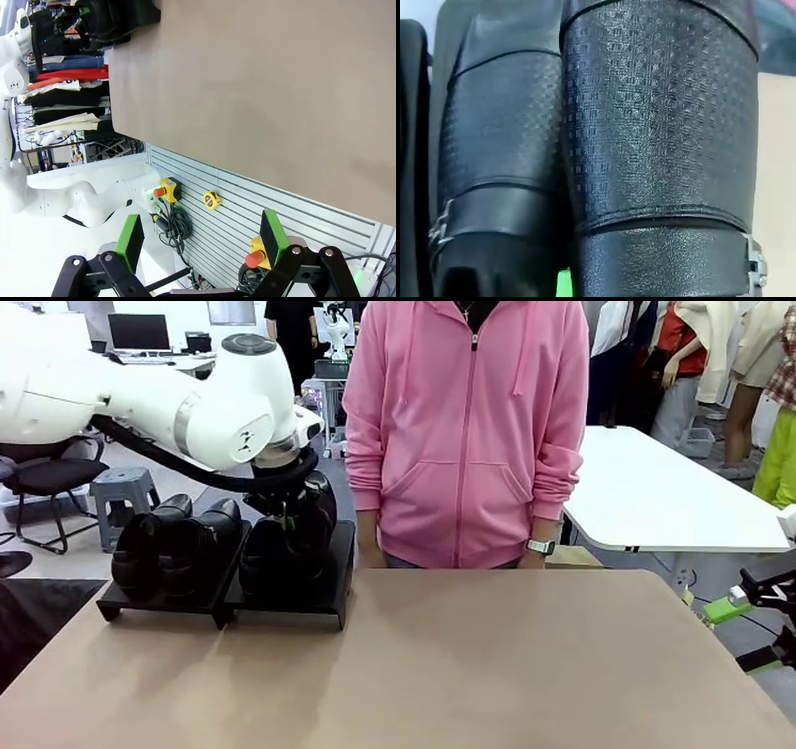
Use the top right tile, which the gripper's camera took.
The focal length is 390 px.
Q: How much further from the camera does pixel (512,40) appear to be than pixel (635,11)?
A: Around 7.1 cm deeper.
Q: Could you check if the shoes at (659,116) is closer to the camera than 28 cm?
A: yep
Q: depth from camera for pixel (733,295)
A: It's about 10.3 cm away.
